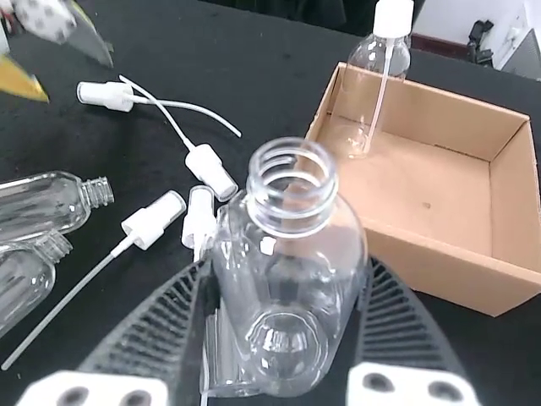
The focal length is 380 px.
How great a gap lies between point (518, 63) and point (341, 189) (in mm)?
1081

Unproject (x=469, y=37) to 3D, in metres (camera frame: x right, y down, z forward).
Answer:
(0.737, -0.579, 1.394)

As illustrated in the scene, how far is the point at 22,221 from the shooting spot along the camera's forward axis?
0.260m

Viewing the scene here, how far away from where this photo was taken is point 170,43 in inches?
15.68

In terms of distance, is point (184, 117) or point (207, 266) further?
point (184, 117)

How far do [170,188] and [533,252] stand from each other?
0.818 ft

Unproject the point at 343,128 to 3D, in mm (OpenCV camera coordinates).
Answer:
(64, -57, 317)

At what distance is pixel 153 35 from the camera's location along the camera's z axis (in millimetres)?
403

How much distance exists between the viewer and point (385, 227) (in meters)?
0.228

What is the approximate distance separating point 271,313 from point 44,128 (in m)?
0.294

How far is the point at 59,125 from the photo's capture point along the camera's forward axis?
32.5 cm

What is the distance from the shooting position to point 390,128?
0.350 m

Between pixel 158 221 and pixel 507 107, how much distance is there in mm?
354

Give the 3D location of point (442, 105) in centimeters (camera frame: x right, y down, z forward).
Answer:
(14.6, -7.6, 31.8)

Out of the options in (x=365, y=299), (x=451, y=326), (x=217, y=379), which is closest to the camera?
(x=365, y=299)

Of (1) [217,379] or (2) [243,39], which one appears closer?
(1) [217,379]

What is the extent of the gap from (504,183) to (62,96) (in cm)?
37.8

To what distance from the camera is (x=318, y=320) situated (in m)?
0.115

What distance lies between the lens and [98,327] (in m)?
0.236

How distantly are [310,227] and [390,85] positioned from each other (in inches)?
8.27

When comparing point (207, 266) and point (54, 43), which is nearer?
point (207, 266)

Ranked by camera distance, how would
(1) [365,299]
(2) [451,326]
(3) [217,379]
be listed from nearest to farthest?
(1) [365,299]
(3) [217,379]
(2) [451,326]

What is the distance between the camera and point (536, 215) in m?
0.247
